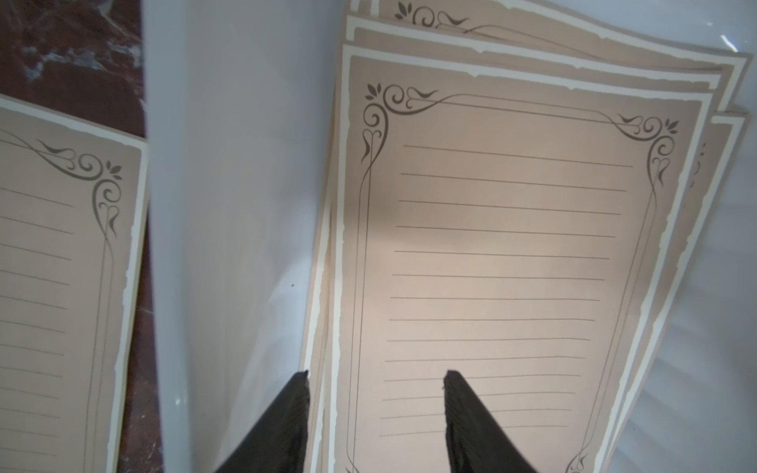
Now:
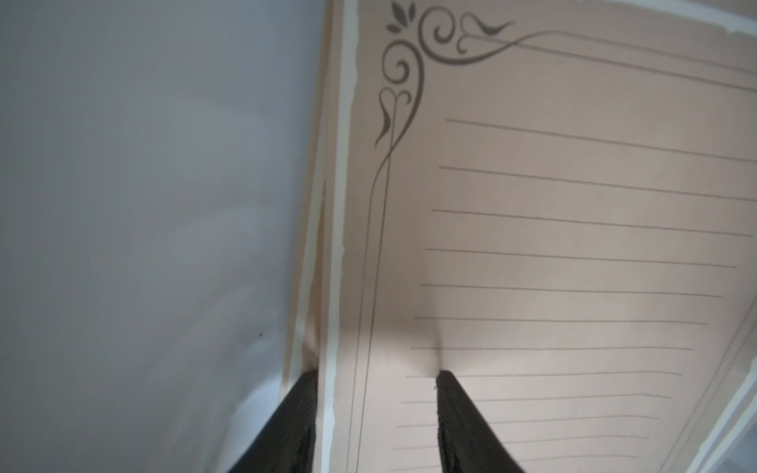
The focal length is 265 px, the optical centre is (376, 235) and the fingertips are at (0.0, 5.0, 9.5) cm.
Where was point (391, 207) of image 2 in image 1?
[372, 198]
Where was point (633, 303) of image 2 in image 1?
[545, 264]
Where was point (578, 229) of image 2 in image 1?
[497, 212]
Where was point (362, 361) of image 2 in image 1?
[358, 304]
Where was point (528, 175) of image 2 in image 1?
[458, 177]
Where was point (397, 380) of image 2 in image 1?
[383, 322]
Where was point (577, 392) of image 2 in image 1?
[516, 335]
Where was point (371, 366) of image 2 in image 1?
[364, 309]
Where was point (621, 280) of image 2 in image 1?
[533, 247]
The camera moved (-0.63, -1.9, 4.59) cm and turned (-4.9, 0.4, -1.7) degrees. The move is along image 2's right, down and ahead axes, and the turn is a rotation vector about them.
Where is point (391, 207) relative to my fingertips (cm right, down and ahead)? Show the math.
Same point in image 1: (372, 198)
Lens distortion: small
Corrected for the turn = (372, 198) rotated by (4.9, -0.4, 1.7) degrees = (372, 174)
Disparity in y = 174 − 207 = -33 px
Pixels from centre = 174 − 235 = -61 px
Depth = (focal length × move down − pixels from centre × move ahead) ÷ disparity = (265 × (-1.9) − (-61) × 4.59) ÷ (-33) = (-503.5 − (-279.99)) ÷ (-33) = -223.51 ÷ (-33) = 6.8 cm
Right of the camera = (x − centre x) × depth ÷ focal length = (391 − 376) × 6.8 ÷ 265 = 0.4 cm
Down from the camera = (y − centre y) × depth ÷ focal length = (207 − 235) × 6.8 ÷ 265 = -0.7 cm
From the fingertips = (right, down, depth) − fingertips = (0.4, -0.7, 6.8) − (0.0, 5.0, 9.5) = (0.4, -5.7, -2.7) cm
Between the fingers? no
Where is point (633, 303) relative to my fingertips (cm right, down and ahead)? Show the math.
Same point in image 1: (545, 264)
Lens distortion: small
Corrected for the turn = (545, 264) rotated by (4.9, -0.4, 1.7) degrees = (541, 246)
Disparity in x = 541 − 633 = -92 px
Pixels from centre = 541 − 376 = 165 px
Depth = (focal length × move right − pixels from centre × move ahead) ÷ disparity = (265 × (-0.63) − 165 × 4.59) ÷ (-92) = (-166.95 − 757.35) ÷ (-92) = -924.3 ÷ (-92) = 10.0 cm
Right of the camera ≈ 9.7 cm
Down from the camera ≈ 2.4 cm
From the fingertips = (right, down, depth) − fingertips = (9.7, 2.4, 10.0) − (0.0, 5.0, 9.5) = (9.7, -2.6, 0.5) cm
Between the fingers? no
